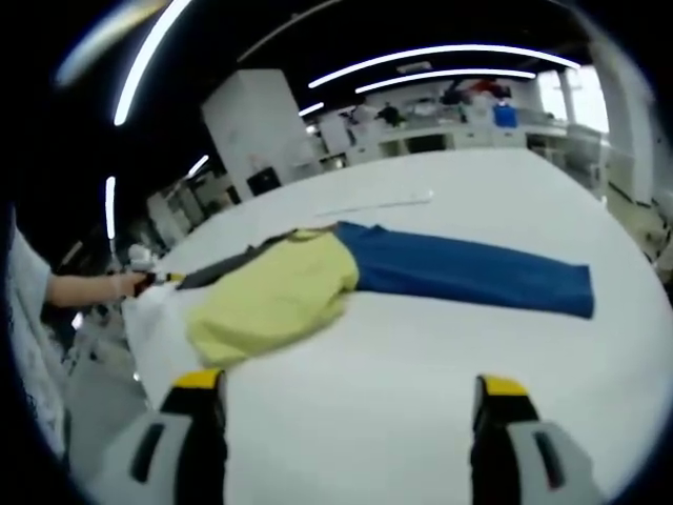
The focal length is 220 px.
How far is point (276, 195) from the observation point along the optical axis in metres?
1.134

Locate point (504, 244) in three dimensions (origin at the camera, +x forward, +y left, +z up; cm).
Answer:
(24.9, -22.0, 3.8)

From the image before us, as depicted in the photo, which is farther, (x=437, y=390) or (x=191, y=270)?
(x=191, y=270)

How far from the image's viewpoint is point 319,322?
24.9cm

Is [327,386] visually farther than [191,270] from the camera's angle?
No

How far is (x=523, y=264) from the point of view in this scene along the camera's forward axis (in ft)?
0.681

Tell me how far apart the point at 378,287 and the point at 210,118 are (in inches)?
146.49

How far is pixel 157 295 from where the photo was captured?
610 mm

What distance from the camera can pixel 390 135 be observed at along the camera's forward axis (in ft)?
6.999

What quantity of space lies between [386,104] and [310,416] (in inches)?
263.55

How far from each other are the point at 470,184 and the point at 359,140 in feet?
7.257

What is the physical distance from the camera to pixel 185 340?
31.7 centimetres

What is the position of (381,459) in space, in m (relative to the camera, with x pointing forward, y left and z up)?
(0.117, -0.026, -0.138)

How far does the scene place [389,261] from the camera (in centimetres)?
30.2

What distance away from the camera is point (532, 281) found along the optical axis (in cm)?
18.3

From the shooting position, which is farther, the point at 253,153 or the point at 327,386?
the point at 253,153

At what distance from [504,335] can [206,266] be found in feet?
2.396
